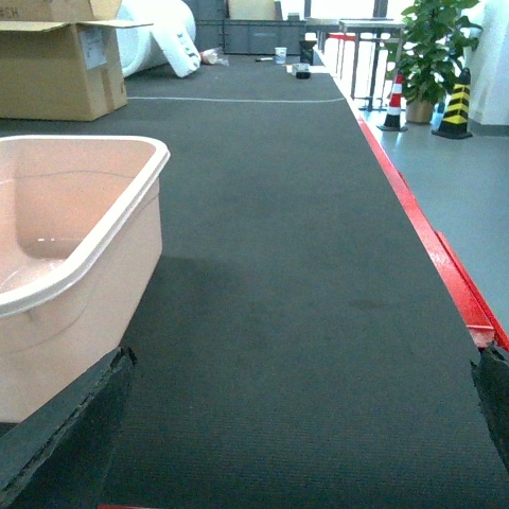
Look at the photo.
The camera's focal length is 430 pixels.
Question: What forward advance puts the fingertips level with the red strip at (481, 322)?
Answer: 28.9 cm

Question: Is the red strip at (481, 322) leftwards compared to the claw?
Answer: no

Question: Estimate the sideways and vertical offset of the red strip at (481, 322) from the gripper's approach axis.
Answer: 22.0 cm to the right, 21.3 cm down

